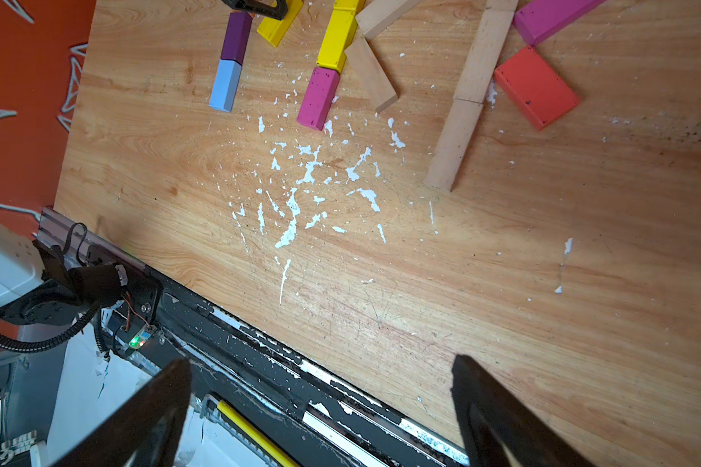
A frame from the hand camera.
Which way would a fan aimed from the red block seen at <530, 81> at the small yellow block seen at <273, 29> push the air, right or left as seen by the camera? left
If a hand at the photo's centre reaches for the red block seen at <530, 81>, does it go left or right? right
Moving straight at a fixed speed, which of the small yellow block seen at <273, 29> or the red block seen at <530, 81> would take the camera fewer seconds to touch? the red block
